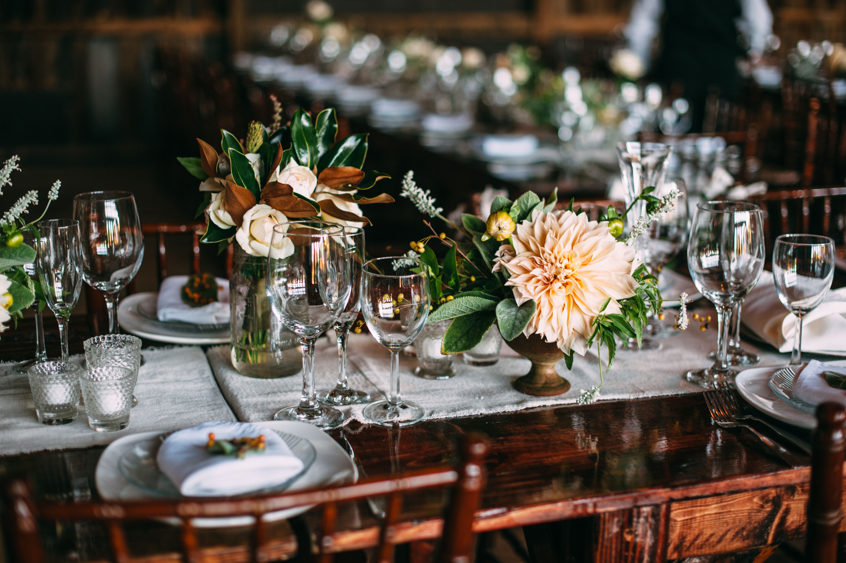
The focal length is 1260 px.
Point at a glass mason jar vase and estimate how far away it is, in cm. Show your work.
Pixel: (258, 324)
Opposite edges: (234, 243), (273, 377)
Apparent size = sqrt((273 - 234)^2 + (377 - 243)^2) = 140 px
True size ≈ 17.0 cm
Depth = focal length * true size / apparent size = 1260 * 17.0 / 140 = 153.0 cm
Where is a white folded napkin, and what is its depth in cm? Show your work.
Pixel: (220, 467)
Opposite edges: (156, 459), (301, 462)
Apparent size = sqrt((301 - 156)^2 + (462 - 459)^2) = 145 px
True size ≈ 14.1 cm
Depth = focal length * true size / apparent size = 1260 * 14.1 / 145 = 122.5 cm
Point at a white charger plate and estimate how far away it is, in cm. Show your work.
Pixel: (315, 477)
Opposite edges: (94, 479), (355, 466)
Apparent size = sqrt((355 - 94)^2 + (479 - 466)^2) = 261 px
True size ≈ 25.9 cm
Depth = focal length * true size / apparent size = 1260 * 25.9 / 261 = 125.0 cm
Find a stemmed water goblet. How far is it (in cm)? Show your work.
Pixel: (309, 299)
Opposite edges: (307, 221), (314, 424)
Apparent size = sqrt((314 - 307)^2 + (424 - 221)^2) = 203 px
True size ≈ 22.1 cm
Depth = focal length * true size / apparent size = 1260 * 22.1 / 203 = 137.2 cm
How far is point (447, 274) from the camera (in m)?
1.490
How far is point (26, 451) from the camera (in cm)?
132.8
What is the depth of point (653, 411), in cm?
145.7
